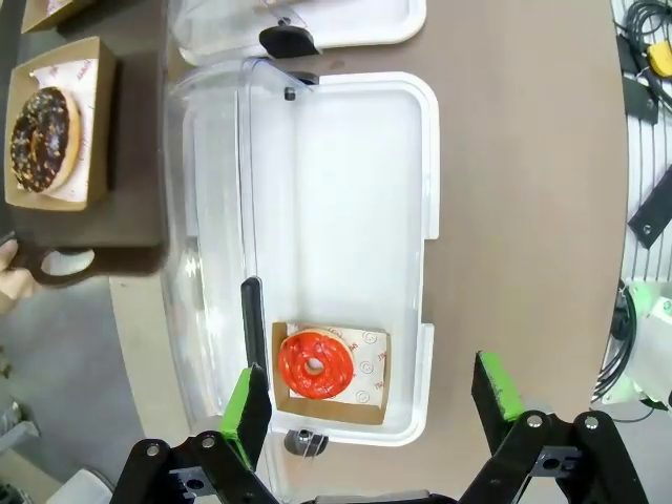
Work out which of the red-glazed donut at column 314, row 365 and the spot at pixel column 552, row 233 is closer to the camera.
The spot at pixel column 552, row 233
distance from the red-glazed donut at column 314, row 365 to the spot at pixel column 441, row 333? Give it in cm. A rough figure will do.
About 16 centimeters
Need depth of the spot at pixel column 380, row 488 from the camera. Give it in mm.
About 512 millimeters
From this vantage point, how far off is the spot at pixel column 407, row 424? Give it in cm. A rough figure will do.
About 45 centimeters
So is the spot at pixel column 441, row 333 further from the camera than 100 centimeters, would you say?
No
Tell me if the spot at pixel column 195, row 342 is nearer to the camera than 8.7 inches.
No
